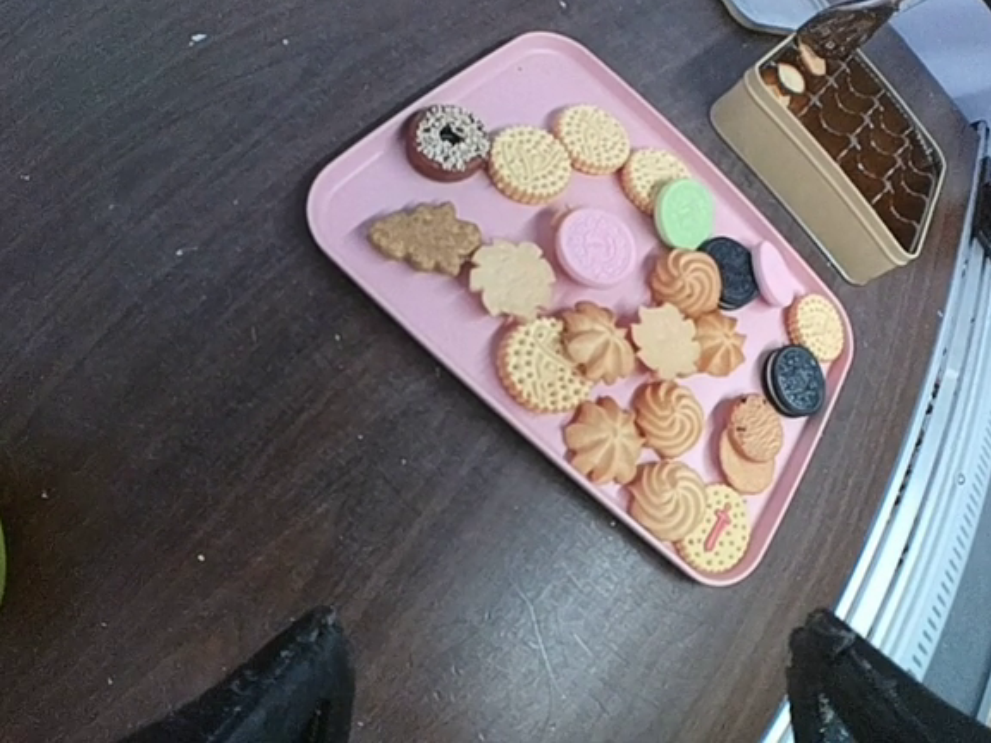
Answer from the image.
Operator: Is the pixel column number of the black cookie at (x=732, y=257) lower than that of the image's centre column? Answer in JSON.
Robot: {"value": "no"}
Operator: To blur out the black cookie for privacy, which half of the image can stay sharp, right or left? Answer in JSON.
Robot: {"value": "left"}
